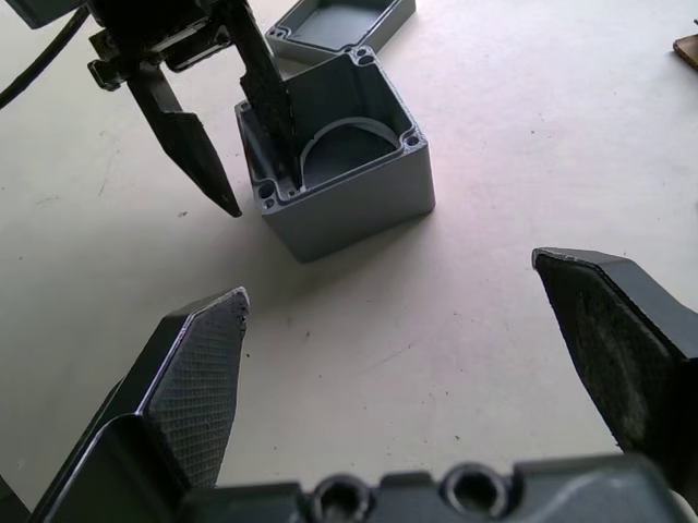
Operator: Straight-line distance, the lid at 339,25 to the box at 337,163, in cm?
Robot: Around 12.5 centimetres.
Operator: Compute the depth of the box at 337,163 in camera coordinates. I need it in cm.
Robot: Around 22.1 centimetres.
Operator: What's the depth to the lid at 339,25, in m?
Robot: Around 0.285 metres.
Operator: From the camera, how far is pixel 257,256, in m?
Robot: Around 0.204 metres.
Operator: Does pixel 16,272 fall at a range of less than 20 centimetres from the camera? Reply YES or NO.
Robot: NO.
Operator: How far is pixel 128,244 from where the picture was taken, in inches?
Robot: Around 9.0 inches.
